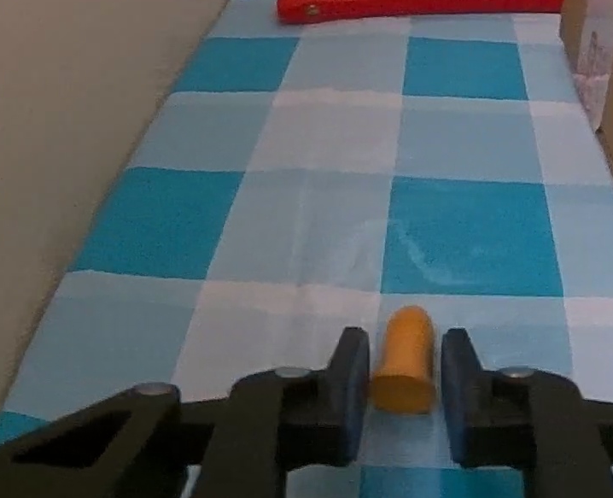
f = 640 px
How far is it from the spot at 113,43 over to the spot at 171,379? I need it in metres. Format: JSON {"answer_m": 0.136}
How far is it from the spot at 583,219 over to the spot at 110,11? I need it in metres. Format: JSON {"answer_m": 0.192}
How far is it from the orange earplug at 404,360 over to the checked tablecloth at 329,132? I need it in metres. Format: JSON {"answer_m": 0.123}
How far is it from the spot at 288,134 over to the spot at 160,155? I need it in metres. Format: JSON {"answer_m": 0.053}
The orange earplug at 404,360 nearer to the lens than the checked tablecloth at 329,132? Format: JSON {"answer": true}
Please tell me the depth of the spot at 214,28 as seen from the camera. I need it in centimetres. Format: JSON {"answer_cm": 33.2}
